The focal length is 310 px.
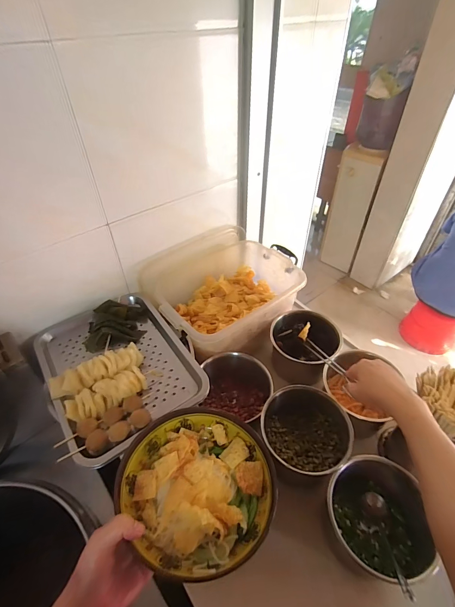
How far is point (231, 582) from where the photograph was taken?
548 millimetres

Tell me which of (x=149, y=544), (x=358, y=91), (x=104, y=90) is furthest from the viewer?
(x=358, y=91)

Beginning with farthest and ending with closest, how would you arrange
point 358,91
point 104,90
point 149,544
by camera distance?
point 358,91
point 104,90
point 149,544

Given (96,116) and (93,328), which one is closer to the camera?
(96,116)

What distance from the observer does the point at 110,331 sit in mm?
687

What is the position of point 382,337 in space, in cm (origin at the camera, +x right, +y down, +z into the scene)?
(102.2, 22.4, 206.4)

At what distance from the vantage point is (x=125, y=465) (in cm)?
43.1

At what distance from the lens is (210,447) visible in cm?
48.9

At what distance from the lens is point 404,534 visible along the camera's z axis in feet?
1.83

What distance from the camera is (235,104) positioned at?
2.413 ft

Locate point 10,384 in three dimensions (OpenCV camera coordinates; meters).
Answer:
(-0.409, 0.153, 0.588)

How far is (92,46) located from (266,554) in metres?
0.93

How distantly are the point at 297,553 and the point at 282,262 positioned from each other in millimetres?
650

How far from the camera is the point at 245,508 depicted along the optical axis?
42.5 centimetres

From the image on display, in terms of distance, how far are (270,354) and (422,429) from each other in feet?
1.55

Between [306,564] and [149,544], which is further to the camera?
[306,564]

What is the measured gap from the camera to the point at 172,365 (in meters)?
0.65

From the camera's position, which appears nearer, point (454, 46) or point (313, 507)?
point (313, 507)

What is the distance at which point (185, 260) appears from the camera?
2.865 ft

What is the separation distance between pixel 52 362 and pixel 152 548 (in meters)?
0.43

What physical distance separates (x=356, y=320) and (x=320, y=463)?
1732 millimetres

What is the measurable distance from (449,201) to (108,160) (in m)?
2.32

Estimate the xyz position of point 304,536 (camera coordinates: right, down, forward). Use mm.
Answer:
(148, 447, 600)
